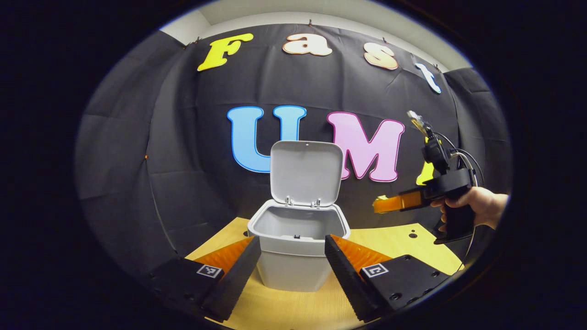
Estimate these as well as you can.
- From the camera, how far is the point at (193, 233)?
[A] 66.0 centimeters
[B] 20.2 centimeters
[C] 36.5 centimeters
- A
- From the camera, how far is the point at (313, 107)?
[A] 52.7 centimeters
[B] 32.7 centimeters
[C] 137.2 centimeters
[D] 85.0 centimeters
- A
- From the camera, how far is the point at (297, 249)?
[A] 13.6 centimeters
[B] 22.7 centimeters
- B
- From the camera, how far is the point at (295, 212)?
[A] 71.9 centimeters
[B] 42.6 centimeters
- B
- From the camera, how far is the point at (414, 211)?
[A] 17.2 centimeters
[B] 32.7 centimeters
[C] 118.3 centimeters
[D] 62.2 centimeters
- D
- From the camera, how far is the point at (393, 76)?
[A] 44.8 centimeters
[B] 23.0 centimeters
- A
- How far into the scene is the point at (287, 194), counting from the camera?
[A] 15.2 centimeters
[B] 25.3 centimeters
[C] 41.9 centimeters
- C
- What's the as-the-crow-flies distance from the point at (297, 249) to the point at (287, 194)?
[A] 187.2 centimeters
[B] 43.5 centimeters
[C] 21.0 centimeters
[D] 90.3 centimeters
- C
